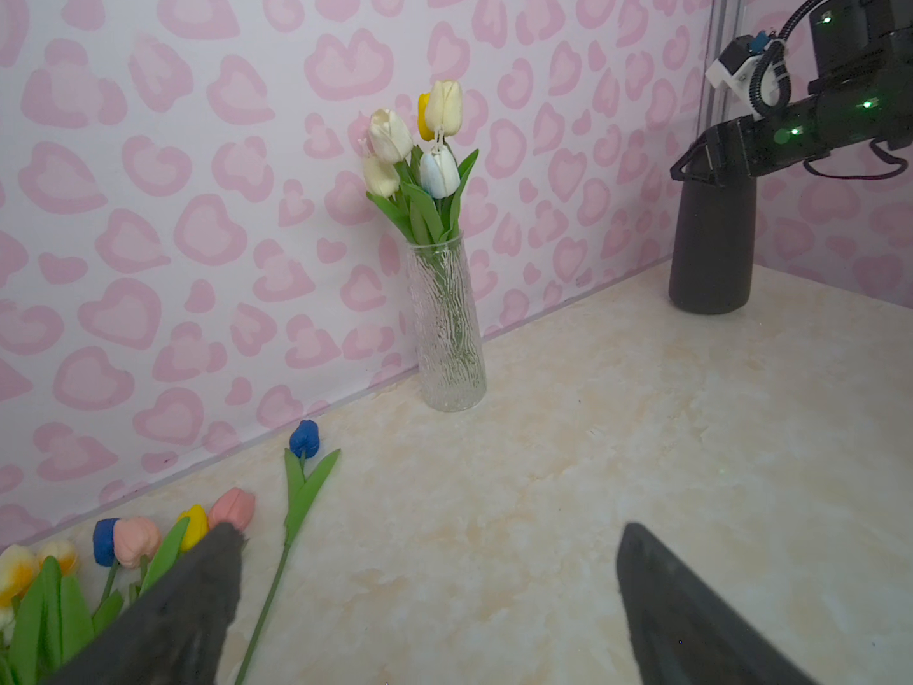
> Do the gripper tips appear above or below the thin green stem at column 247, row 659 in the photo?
above
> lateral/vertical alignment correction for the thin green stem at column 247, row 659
left by 131 mm and down by 283 mm
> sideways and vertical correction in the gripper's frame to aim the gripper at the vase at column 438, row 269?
right by 20 mm and down by 87 mm
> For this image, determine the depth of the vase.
roughly 455 mm
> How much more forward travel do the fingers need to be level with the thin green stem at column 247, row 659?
roughly 116 mm
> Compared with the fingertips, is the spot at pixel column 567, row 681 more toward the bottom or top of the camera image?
bottom
